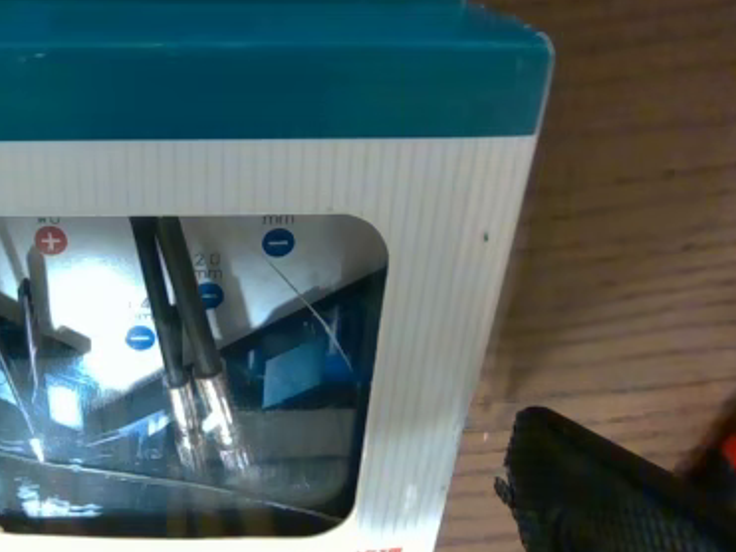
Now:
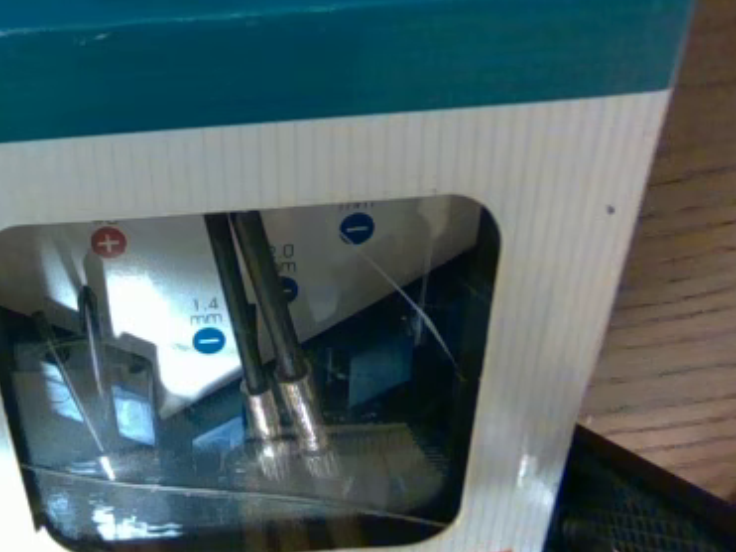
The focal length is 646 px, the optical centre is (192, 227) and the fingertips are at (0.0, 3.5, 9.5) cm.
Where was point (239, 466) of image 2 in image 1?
[155, 453]
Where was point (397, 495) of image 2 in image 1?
[301, 491]
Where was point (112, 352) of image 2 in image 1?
[47, 342]
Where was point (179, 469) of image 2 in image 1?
[100, 452]
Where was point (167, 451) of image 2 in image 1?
[91, 436]
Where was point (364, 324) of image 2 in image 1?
[280, 331]
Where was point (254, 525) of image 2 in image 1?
[175, 510]
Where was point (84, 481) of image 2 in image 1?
[11, 458]
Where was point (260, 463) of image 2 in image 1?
[178, 453]
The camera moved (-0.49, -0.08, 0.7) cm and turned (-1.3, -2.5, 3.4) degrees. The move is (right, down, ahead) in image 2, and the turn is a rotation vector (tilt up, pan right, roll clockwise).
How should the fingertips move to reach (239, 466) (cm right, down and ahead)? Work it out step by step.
Same point in image 1: (155, 453)
Lens distortion: small
With the camera's turn undone = (155, 453) rotated by (1.3, 2.5, -3.4) degrees = (196, 437)
Disparity in x = 196 - 239 = -43 px
Pixels from centre = 196 - 192 = 4 px
Depth = (focal length * move right - pixels from centre * move ahead) / disparity = (646 * (-0.49) - 4 * 0.7) / (-43) = (-316.54 - 2.8) / (-43) = -319.34 / (-43) = 7.4 cm
Right of the camera = (x - centre x) * depth / focal length = (239 - 192) * 7.4 / 646 = 0.5 cm
Down from the camera = (y - centre y) * depth / focal length = (466 - 227) * 7.4 / 646 = 2.7 cm
From the fingertips = (right, down, depth) - fingertips = (0.5, 2.7, 7.4) - (0.0, 3.5, 9.5) = (0.5, -0.8, -2.1) cm
Between the fingers? maybe
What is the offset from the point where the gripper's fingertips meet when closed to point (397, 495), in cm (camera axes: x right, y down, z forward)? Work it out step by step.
Same point in image 1: (301, 491)
Lens distortion: small
With the camera's turn undone = (301, 491) rotated by (1.3, 2.5, -3.4) degrees = (344, 469)
Disparity in x = 344 - 397 = -53 px
Pixels from centre = 344 - 192 = 152 px
Depth = (focal length * move right - pixels from centre * move ahead) / disparity = (646 * (-0.49) - 152 * 0.7) / (-53) = (-316.54 - 106.4) / (-53) = -422.94 / (-53) = 8.0 cm
Right of the camera = (x - centre x) * depth / focal length = (397 - 192) * 8.0 / 646 = 2.5 cm
Down from the camera = (y - centre y) * depth / focal length = (495 - 227) * 8.0 / 646 = 3.3 cm
From the fingertips = (right, down, depth) - fingertips = (2.5, 3.3, 8.0) - (0.0, 3.5, 9.5) = (2.5, -0.2, -1.5) cm
Between the fingers? maybe
